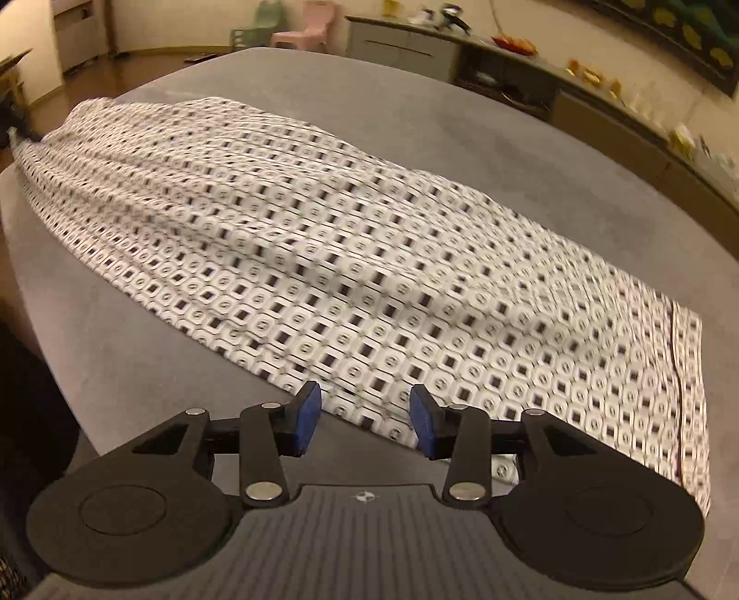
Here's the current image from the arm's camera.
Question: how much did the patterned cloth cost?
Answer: can't tell from the photo.

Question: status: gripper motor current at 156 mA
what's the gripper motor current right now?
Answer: the gripper motor current is 156 mA.

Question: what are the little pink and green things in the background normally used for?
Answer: they look like small chairs, which are normally used for sitting on.

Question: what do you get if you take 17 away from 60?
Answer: 60 minus 17 is 43.

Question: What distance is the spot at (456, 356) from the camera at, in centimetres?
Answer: approximately 20.3 centimeters

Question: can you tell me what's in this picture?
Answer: a white cloth with a dark repeating pattern is spread over a grey table in front of a black two-fingered gripper, with a cluttered counter and small chairs in the background.

